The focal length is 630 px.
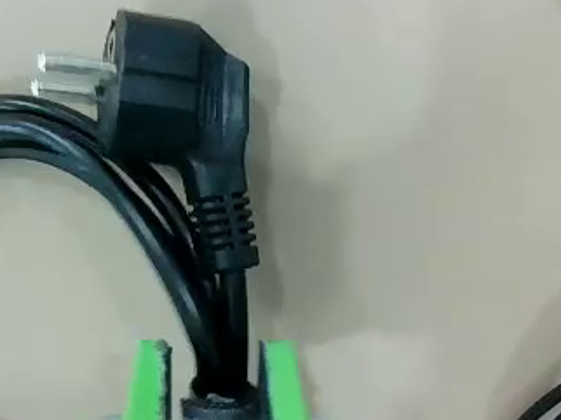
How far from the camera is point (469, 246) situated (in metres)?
0.163

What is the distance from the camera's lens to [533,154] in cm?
15.3

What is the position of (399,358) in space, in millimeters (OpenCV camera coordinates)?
(35, 42, 175)

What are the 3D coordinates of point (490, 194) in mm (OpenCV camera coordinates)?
(55, -4, 159)

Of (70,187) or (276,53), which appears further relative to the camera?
(70,187)

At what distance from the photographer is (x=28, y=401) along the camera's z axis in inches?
8.35

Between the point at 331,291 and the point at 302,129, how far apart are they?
0.046m

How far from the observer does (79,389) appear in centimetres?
20.5

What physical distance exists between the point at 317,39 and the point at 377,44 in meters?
0.016

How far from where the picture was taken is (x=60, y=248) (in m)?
0.192

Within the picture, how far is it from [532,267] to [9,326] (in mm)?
172

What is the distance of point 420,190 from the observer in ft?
0.533

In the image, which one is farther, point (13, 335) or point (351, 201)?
point (13, 335)

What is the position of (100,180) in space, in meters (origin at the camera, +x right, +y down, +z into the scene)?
(-0.047, -0.008, 0.160)

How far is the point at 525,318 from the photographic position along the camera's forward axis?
0.537 ft

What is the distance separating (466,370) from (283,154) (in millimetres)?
80

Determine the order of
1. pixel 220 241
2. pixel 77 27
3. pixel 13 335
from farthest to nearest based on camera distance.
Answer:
pixel 13 335 → pixel 77 27 → pixel 220 241

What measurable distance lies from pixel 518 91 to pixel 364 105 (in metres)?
0.040

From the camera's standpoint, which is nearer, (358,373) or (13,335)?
(358,373)

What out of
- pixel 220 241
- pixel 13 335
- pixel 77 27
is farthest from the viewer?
pixel 13 335

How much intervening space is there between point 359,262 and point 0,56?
0.127 m

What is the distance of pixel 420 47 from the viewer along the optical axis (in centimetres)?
15.4

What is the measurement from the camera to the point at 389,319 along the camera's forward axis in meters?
0.173
